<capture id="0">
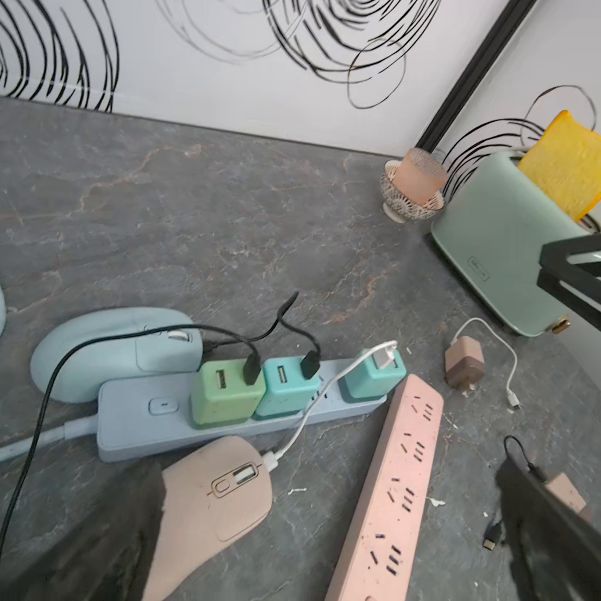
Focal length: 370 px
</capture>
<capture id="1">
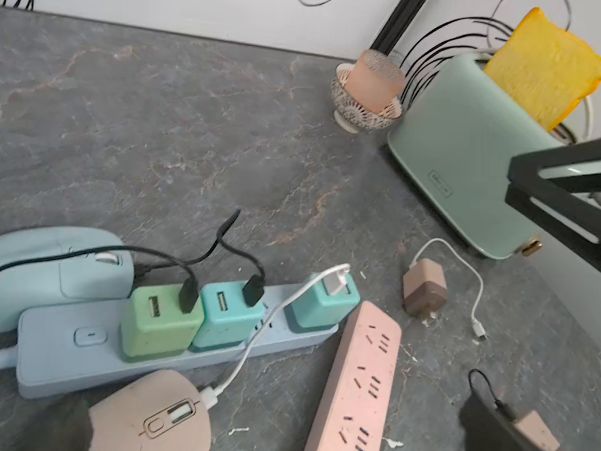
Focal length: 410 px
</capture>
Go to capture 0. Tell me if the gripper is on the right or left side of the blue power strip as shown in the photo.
right
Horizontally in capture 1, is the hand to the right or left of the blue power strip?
right
